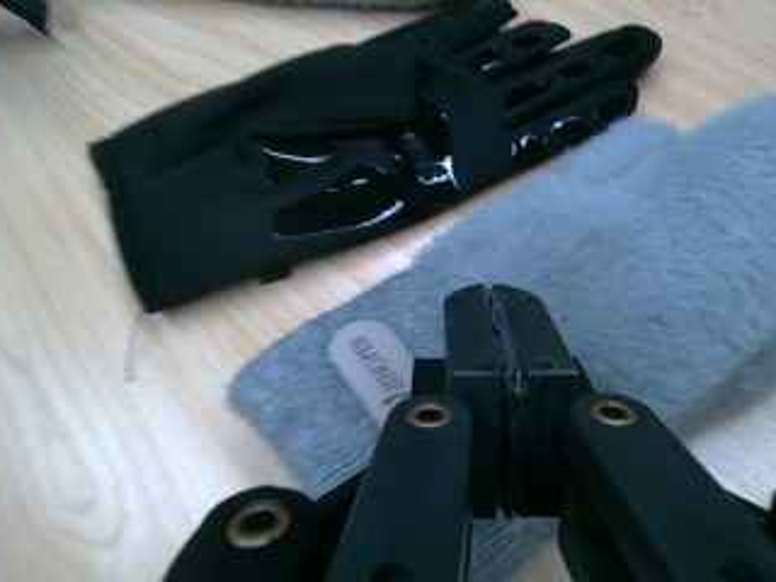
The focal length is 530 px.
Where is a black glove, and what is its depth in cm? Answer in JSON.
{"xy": [323, 151], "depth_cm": 19.5}
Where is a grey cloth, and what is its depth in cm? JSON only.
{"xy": [709, 246], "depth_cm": 15.4}
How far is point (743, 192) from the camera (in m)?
0.164
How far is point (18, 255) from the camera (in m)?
0.190
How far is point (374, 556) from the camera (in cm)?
4.8
